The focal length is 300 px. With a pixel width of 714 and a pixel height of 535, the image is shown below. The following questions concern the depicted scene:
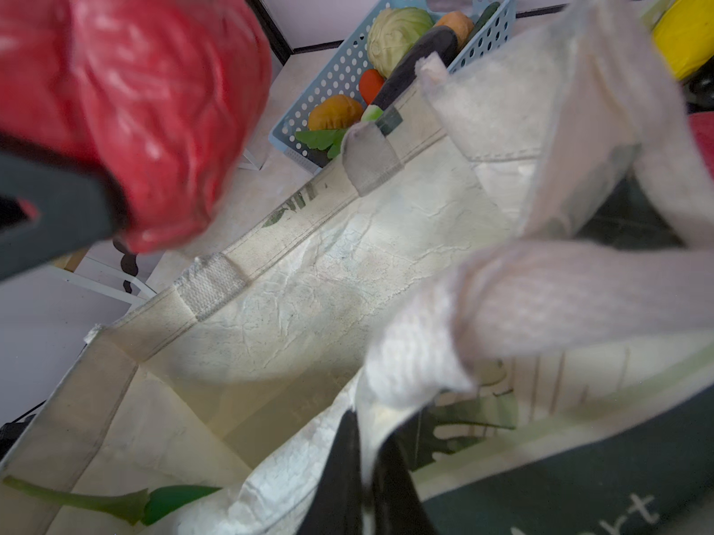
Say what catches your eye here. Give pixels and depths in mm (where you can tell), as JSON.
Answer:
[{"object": "strap", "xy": [573, 297]}, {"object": "green stemmed vegetable", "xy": [169, 500]}, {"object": "bag", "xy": [294, 301], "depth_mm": 229}]

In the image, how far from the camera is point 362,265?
0.748 feet

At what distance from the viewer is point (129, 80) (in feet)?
0.203

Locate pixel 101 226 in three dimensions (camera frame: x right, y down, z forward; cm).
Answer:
(-6.0, -0.9, 7.2)

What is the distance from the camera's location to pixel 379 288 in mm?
235

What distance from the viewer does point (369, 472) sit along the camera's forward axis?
0.072 m

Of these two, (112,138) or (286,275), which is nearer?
(112,138)

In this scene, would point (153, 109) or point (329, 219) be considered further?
point (329, 219)

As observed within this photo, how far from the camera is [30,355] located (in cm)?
56.8

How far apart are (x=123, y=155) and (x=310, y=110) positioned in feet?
1.370

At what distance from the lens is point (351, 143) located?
18.1 centimetres

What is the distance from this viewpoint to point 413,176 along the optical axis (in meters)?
0.180

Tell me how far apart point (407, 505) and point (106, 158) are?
0.095m

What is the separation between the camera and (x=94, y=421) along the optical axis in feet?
0.634

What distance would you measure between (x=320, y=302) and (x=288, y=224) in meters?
0.061

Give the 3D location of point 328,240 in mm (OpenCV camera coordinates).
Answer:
(-21, -19, 220)

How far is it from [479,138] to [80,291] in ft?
2.486

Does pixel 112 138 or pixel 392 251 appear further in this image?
pixel 392 251
